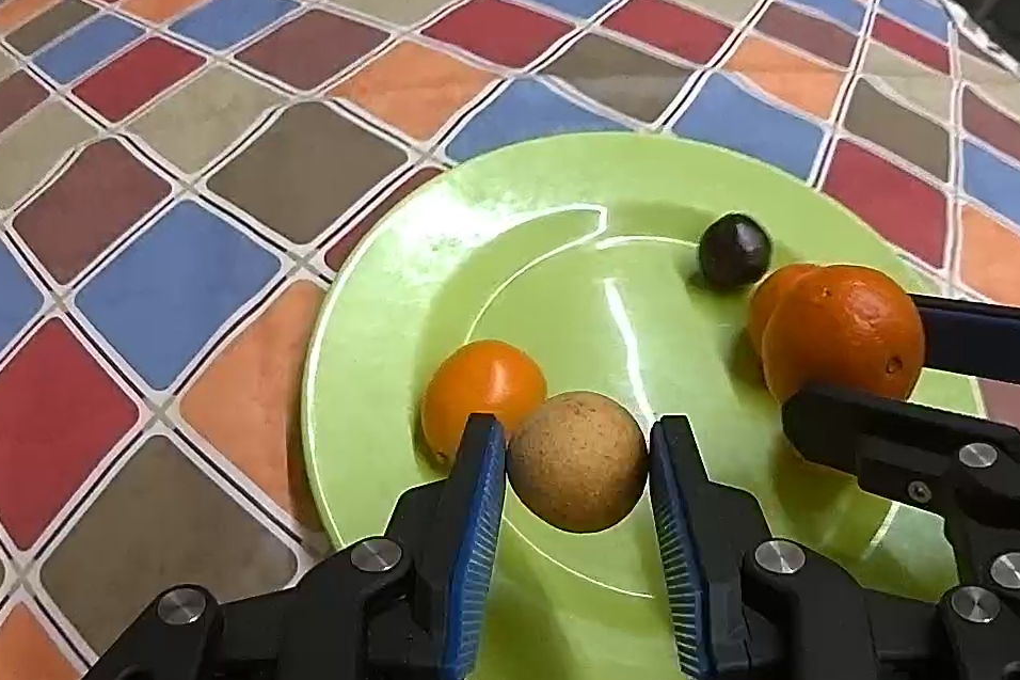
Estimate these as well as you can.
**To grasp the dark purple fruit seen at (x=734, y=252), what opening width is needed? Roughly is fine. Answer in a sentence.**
The width across the dark purple fruit seen at (x=734, y=252) works out to 3 centimeters.

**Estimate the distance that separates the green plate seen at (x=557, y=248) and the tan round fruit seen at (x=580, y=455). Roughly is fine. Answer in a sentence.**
From the green plate seen at (x=557, y=248) to the tan round fruit seen at (x=580, y=455) it is 13 centimeters.

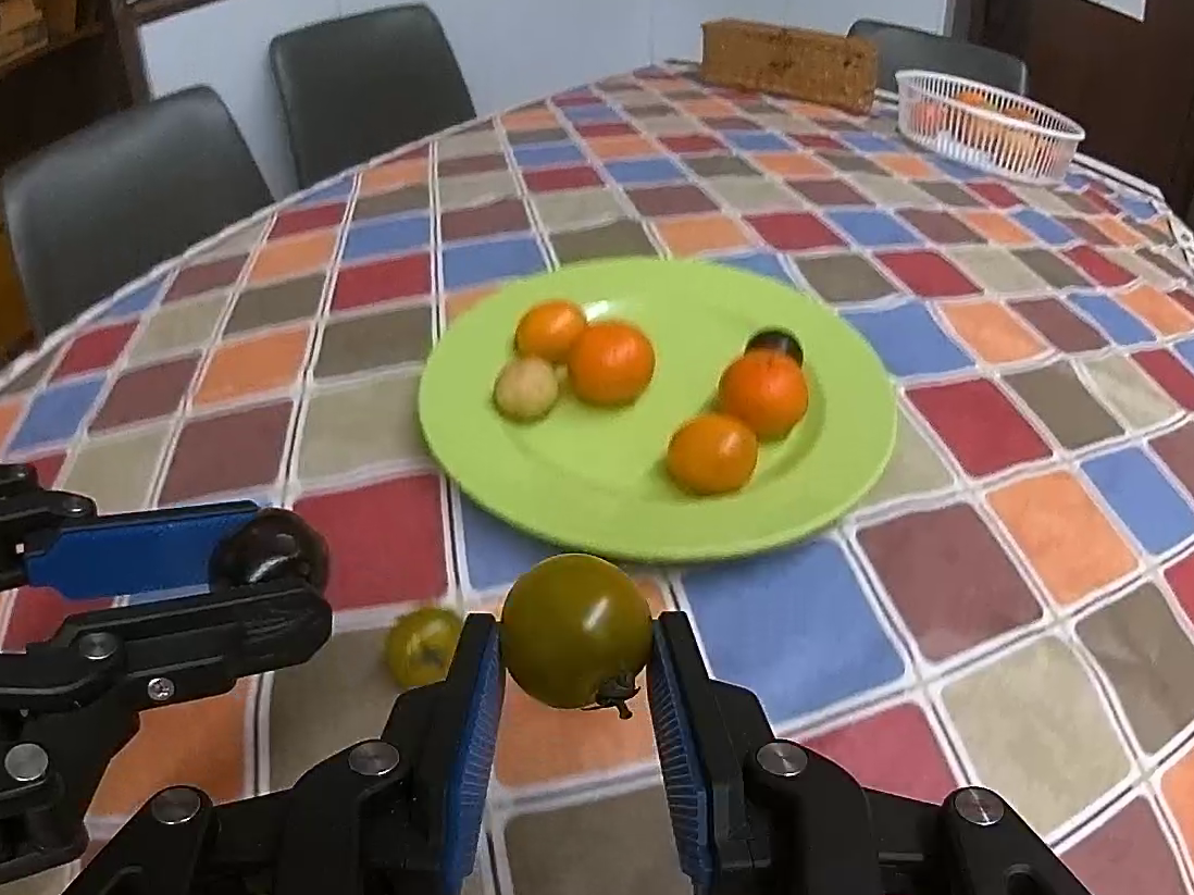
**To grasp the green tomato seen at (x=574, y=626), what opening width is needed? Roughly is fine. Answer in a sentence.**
The width across the green tomato seen at (x=574, y=626) works out to 3 centimeters.

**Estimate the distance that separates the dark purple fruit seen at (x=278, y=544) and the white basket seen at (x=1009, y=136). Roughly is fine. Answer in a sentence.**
From the dark purple fruit seen at (x=278, y=544) to the white basket seen at (x=1009, y=136) it is 84 centimeters.

